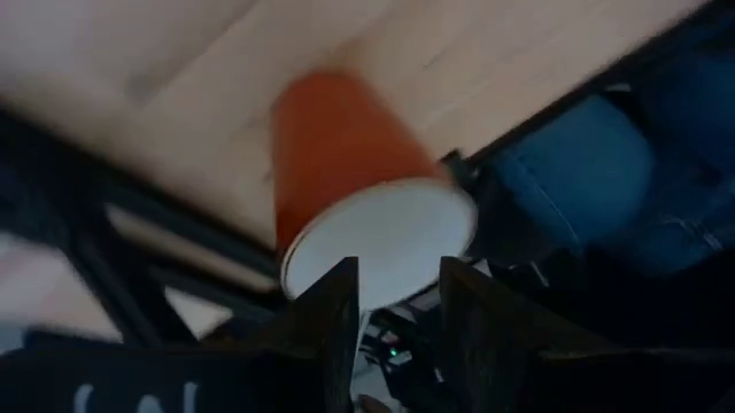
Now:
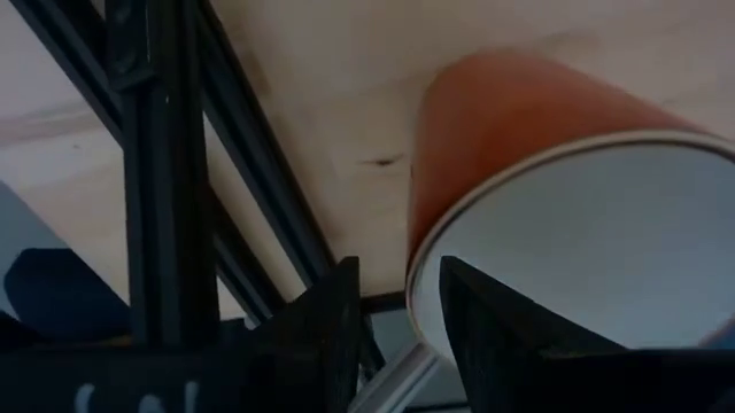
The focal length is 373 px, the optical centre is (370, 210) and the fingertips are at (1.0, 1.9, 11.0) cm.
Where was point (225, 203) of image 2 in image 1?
[157, 252]
